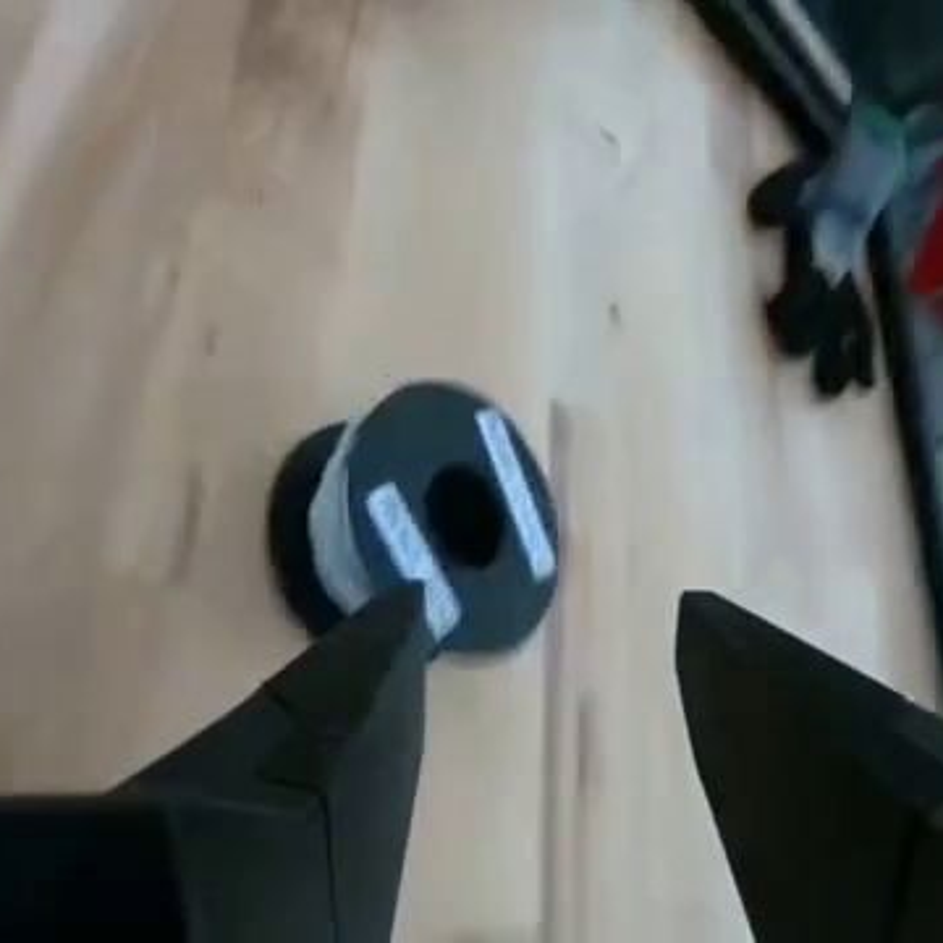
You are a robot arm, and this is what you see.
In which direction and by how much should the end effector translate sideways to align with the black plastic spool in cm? 2.5 cm to the left
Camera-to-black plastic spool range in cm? 19.8 cm
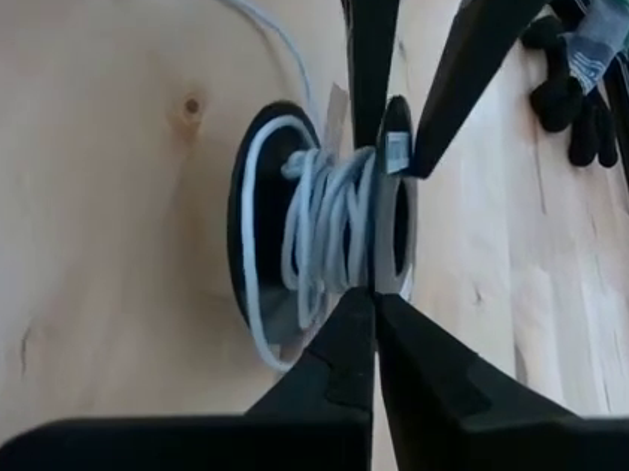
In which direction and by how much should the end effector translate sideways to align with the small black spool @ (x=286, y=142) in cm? 2.2 cm to the left
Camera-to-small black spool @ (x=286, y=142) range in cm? 12.5 cm
